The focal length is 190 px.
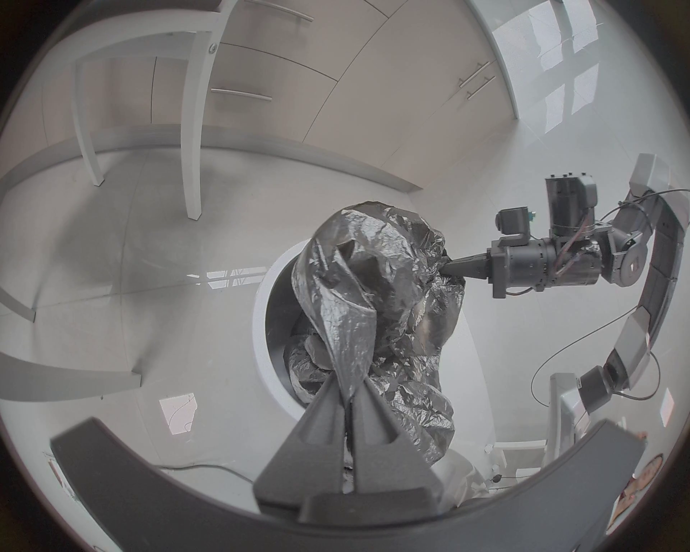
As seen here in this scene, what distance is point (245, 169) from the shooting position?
0.48m

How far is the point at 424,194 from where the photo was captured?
3.327 feet

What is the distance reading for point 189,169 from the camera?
24.1 centimetres

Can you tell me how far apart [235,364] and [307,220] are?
0.43 m

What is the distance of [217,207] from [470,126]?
1.02 meters

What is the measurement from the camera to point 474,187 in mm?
789

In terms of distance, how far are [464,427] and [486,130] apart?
137.4cm

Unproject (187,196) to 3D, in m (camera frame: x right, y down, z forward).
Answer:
(-0.325, -0.167, 0.292)

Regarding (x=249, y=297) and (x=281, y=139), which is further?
(x=281, y=139)

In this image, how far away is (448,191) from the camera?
89.9cm

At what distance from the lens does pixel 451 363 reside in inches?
26.65

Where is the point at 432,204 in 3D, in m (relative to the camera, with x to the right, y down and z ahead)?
(0.510, -0.428, 0.985)

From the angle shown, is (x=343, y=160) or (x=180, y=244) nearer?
(x=180, y=244)

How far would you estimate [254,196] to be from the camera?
1.543 feet

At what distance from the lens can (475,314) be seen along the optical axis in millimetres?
857

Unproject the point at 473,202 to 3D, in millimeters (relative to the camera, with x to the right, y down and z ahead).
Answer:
(663, -388, 812)

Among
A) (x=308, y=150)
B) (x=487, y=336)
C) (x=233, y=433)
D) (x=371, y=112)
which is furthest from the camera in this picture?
(x=487, y=336)

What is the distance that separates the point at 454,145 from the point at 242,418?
47.85 inches

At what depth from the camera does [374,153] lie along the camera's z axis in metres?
0.66

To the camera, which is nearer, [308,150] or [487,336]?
[308,150]

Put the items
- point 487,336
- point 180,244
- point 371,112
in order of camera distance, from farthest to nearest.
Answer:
point 487,336 → point 371,112 → point 180,244

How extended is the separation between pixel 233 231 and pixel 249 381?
13.21 inches

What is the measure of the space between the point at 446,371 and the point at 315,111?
3.306ft
